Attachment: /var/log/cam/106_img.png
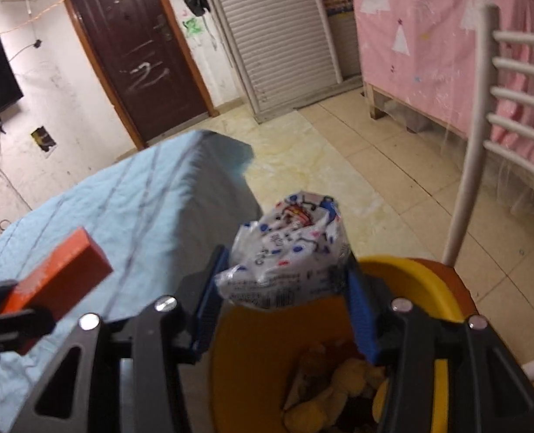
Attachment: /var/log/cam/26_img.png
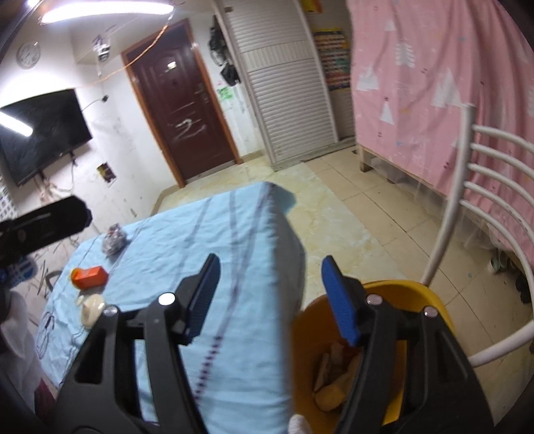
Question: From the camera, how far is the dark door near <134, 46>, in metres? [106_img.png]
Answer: 1.87 m

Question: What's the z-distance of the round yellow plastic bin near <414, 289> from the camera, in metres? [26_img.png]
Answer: 0.22 m

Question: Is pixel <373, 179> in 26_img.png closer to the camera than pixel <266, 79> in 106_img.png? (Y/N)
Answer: Y

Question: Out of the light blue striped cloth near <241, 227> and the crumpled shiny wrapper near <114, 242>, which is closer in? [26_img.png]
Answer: the light blue striped cloth

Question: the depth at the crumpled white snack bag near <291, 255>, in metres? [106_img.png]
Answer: 0.10 m

